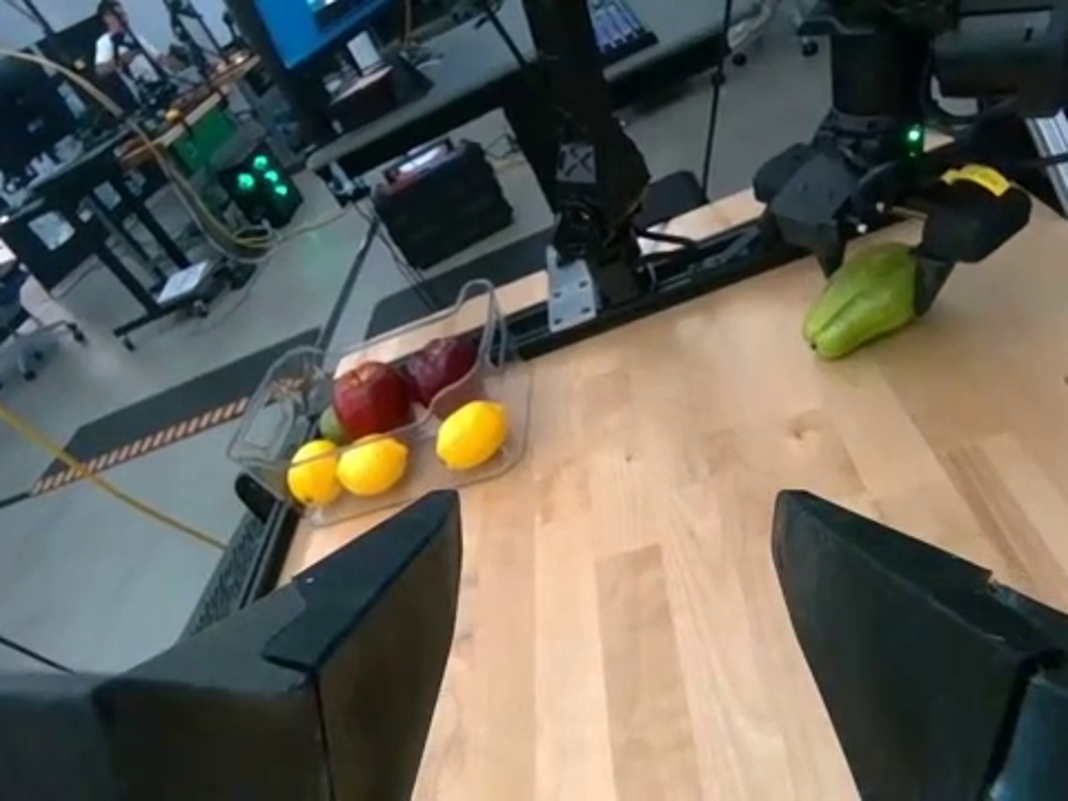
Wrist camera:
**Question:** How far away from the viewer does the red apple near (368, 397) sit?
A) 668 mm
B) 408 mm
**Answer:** A) 668 mm

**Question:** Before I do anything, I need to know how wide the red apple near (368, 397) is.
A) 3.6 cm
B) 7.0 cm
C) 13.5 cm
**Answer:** B) 7.0 cm

